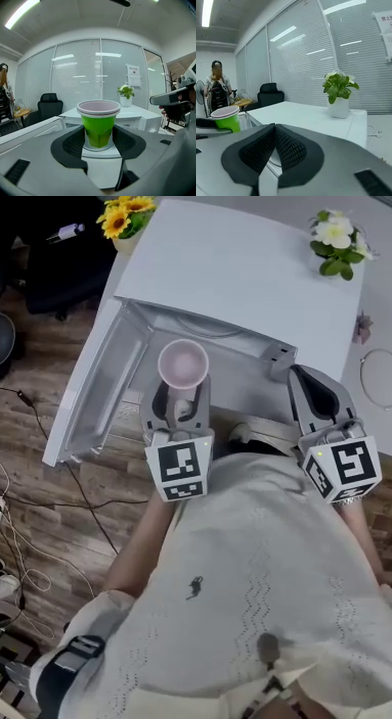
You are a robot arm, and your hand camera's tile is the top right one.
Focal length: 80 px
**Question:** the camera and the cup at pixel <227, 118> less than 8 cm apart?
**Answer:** No

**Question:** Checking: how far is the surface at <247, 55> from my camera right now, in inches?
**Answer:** Roughly 77.4 in

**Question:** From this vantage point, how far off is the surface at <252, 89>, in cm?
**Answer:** Roughly 206.1 cm

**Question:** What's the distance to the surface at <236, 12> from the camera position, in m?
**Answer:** Roughly 1.451 m

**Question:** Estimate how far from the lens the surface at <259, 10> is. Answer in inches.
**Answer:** Roughly 50.7 in

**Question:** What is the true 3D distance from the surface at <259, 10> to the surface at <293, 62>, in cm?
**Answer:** Roughly 184.9 cm

